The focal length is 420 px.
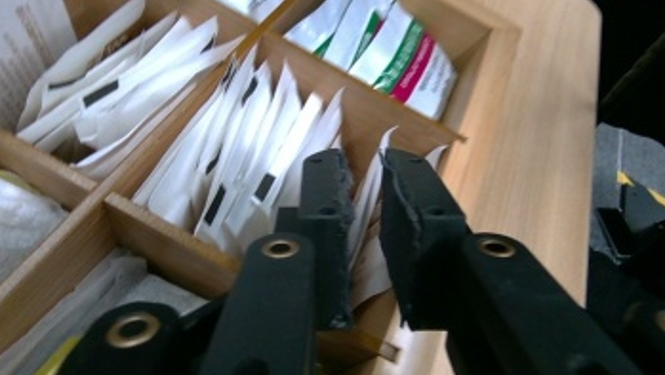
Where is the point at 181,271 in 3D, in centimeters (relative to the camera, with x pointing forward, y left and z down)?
(9.5, 3.5, 1.9)

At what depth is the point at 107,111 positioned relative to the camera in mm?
102

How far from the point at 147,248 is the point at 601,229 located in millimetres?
1400

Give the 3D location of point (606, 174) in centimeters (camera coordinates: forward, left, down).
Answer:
(130.2, -87.0, -4.2)

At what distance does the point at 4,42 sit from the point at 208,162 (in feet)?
0.26

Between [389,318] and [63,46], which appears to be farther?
[63,46]

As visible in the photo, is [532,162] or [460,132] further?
[532,162]

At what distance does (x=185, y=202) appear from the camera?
92 millimetres

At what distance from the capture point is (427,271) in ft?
0.22

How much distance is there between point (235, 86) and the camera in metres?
0.11

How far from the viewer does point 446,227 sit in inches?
2.56

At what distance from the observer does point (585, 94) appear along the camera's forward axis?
30.1cm

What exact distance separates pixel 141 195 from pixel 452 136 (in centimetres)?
8.8

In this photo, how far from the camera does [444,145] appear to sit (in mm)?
128

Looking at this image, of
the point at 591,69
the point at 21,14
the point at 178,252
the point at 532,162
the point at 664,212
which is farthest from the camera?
the point at 664,212

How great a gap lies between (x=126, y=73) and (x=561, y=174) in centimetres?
23.7

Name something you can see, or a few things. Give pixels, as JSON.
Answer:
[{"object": "white tea bag", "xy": [370, 183]}]

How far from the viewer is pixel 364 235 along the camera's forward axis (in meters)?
0.11
